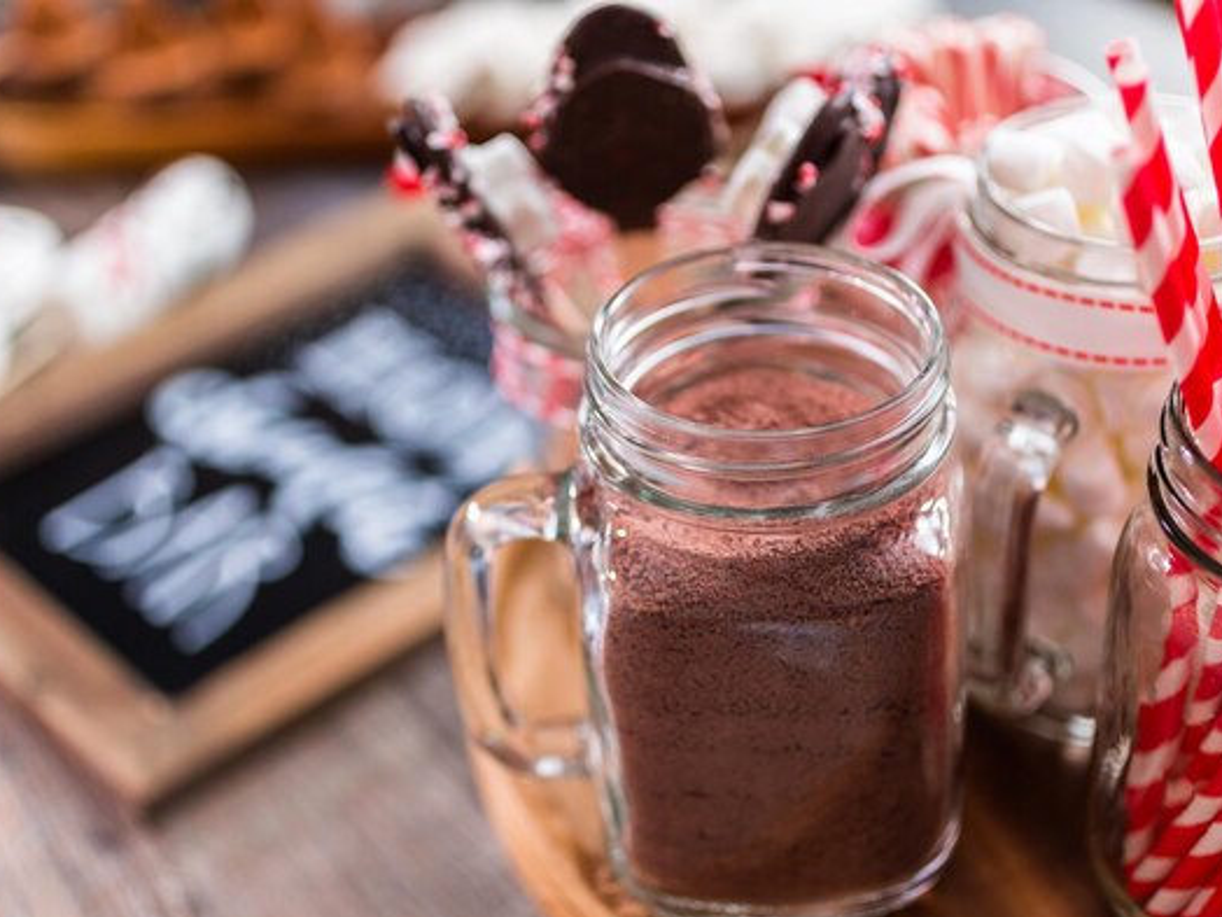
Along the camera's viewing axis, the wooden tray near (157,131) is 1003 mm out.
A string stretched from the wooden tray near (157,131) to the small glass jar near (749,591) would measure 538 mm.
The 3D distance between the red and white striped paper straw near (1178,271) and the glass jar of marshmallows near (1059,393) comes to 88 mm.
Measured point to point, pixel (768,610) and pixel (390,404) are 335 mm apart.
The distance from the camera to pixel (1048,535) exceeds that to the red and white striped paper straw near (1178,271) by 99 mm.
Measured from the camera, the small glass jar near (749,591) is 532 mm away.
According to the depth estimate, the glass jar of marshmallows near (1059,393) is 592 mm from the camera.
